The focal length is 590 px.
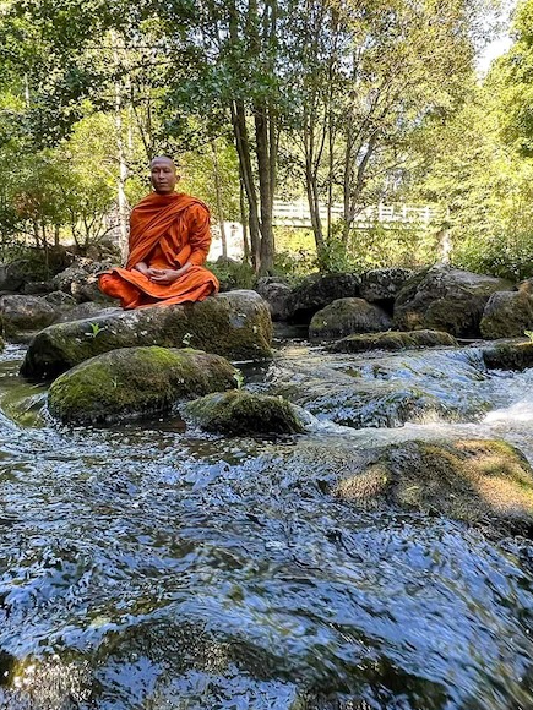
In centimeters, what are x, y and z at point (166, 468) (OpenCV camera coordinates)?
(-64, 75, 402)

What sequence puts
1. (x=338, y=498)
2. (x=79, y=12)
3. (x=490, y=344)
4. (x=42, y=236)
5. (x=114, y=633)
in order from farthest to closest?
(x=42, y=236), (x=79, y=12), (x=490, y=344), (x=338, y=498), (x=114, y=633)

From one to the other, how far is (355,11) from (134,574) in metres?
17.3

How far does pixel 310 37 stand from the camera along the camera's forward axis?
15856 mm

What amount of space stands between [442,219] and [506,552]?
19919 millimetres

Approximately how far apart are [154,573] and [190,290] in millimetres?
5726

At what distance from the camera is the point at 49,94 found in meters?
14.0

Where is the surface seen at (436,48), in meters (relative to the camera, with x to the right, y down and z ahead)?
(5.01, -8.90, 16.84)

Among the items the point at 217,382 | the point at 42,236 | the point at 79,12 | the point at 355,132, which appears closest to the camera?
the point at 217,382

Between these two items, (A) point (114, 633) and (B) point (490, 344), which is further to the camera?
(B) point (490, 344)

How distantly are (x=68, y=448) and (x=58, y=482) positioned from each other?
0.80 m

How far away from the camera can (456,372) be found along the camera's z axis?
723cm

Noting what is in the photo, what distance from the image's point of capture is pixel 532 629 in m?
2.27

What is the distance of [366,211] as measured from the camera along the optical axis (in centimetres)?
2400

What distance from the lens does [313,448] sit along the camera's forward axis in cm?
402

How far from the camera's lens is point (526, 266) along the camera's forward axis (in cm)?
1257

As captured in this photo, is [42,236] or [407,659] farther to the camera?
[42,236]

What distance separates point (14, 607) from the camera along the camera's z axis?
218 cm

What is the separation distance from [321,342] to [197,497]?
25.8ft

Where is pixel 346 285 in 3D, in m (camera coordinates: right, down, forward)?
(2.02, -1.68, 14.42)

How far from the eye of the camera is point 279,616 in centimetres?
213

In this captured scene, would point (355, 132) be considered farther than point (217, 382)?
Yes

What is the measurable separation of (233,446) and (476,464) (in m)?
1.78
